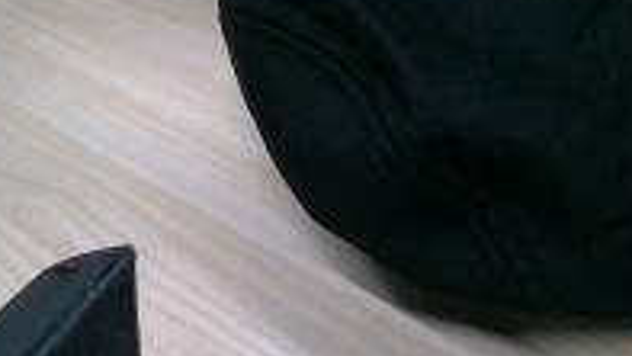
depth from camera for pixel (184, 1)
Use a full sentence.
The distance between the camera and pixel (184, 1) comes out to 33.8 centimetres.

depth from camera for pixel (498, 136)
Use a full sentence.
The distance between the camera and pixel (498, 136) comes out to 14.4 centimetres.

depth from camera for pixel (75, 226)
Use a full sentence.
The distance between the camera and pixel (75, 226) comes out to 21.8 centimetres.

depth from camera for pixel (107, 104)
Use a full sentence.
The distance between the camera and pixel (107, 104) comes out to 27.3 centimetres.

